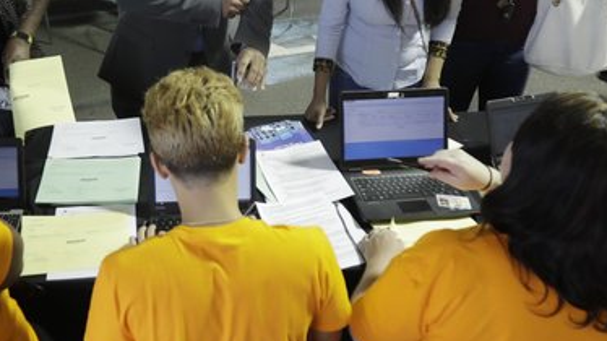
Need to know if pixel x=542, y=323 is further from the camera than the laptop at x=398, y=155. no
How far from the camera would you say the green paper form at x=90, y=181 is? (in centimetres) 196.0 cm
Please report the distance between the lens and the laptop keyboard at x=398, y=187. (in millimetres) 1941 mm
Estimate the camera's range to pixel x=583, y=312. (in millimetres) 1242 mm
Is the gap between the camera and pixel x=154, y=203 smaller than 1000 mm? no
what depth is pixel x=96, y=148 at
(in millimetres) 2082 mm
